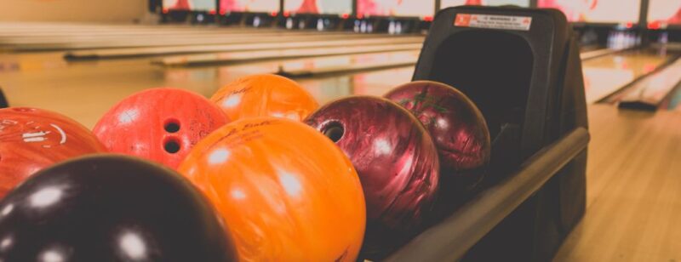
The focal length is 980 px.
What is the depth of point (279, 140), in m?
1.388
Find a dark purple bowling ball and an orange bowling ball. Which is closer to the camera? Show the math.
Dark purple bowling ball: pixel (384, 157), depth: about 154.1 cm
Orange bowling ball: pixel (265, 98), depth: about 176.1 cm
Compare the depths: 154.1 < 176.1
Closer: dark purple bowling ball
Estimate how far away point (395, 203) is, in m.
1.540
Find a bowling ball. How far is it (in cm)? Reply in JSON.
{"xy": [158, 124], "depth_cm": 157.6}
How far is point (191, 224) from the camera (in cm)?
115.4
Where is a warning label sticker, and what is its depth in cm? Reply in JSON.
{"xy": [493, 21], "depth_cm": 220.3}
